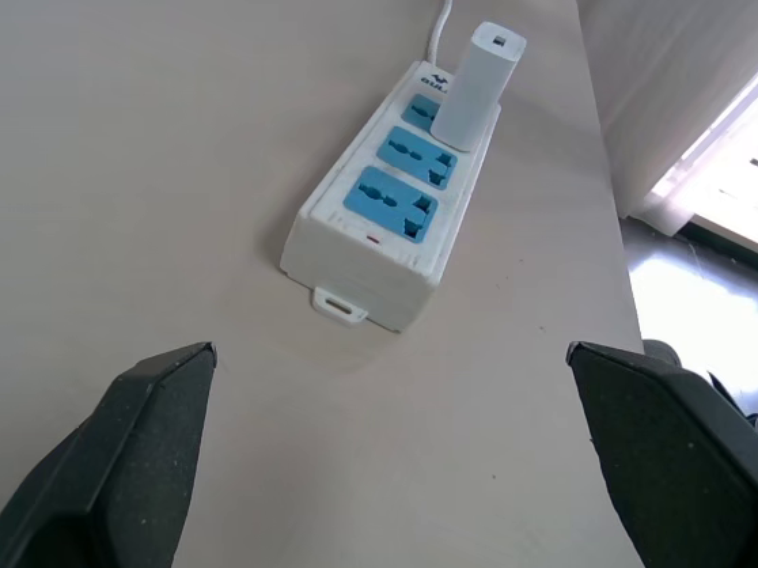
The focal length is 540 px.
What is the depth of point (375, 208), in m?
0.200
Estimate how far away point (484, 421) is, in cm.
19.9
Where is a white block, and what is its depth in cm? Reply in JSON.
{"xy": [478, 83], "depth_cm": 22.6}
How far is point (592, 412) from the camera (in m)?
0.094
